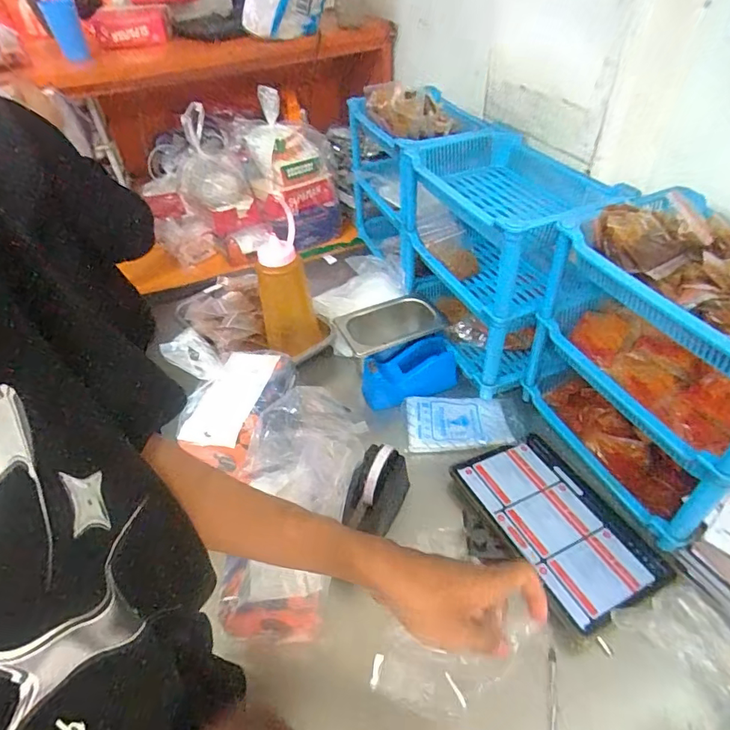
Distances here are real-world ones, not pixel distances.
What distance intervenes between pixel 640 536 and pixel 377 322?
485 millimetres

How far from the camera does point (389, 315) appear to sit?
81.2 centimetres

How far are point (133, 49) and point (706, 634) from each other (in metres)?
1.493

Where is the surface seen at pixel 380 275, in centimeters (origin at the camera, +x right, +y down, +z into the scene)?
(3.2, -17.8, 93.8)

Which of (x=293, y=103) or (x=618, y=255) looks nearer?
(x=618, y=255)

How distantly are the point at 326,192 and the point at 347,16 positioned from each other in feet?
1.413

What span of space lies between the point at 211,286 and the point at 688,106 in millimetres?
813

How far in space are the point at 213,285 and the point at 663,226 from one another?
0.766 m

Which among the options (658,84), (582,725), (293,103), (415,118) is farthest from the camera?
(293,103)

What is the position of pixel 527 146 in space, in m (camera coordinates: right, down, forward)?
(0.239, -0.321, 0.694)

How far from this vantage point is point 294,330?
798mm

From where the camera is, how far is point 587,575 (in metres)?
0.552

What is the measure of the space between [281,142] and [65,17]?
1.909 ft

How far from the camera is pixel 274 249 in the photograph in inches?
28.80

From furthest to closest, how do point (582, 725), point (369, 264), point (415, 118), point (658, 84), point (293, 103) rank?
point (293, 103)
point (369, 264)
point (415, 118)
point (658, 84)
point (582, 725)

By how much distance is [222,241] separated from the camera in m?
1.067

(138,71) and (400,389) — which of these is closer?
(400,389)

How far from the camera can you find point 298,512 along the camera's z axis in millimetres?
361

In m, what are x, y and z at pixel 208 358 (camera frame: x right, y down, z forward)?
(-0.207, -0.009, 0.623)

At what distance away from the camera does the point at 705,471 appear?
48.0cm

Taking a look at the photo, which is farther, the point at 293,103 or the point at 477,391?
the point at 293,103

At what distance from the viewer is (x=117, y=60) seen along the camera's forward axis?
1.150m

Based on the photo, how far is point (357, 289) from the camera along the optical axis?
3.027ft
